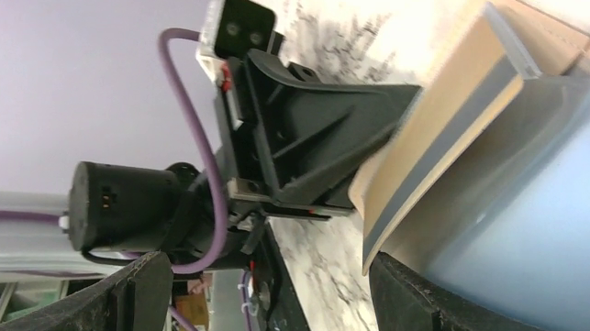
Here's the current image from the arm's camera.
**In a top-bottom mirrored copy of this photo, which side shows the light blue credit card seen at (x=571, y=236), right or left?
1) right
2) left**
1

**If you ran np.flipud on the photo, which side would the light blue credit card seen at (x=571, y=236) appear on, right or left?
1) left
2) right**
2

